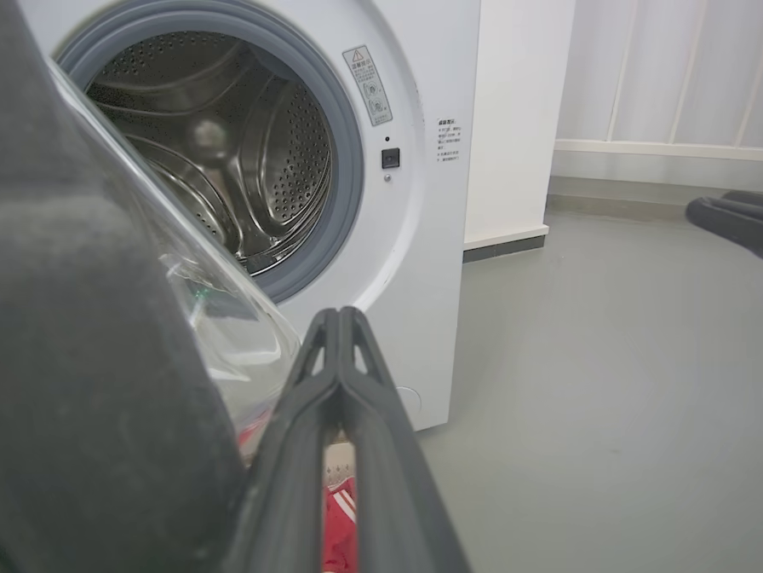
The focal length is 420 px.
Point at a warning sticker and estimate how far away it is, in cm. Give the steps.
Pixel: (366, 86)
Opposite edges: (353, 48), (384, 122)
Apparent span = sqrt((384 - 353)^2 + (122 - 48)^2) = 80 px
True span: about 8.2 cm
Distance from the camera = focal length * true span / apparent span = 420 * 8.2 / 80 = 43.0 cm
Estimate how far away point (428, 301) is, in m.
0.584
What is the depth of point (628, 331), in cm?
95.4
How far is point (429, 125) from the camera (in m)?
0.468
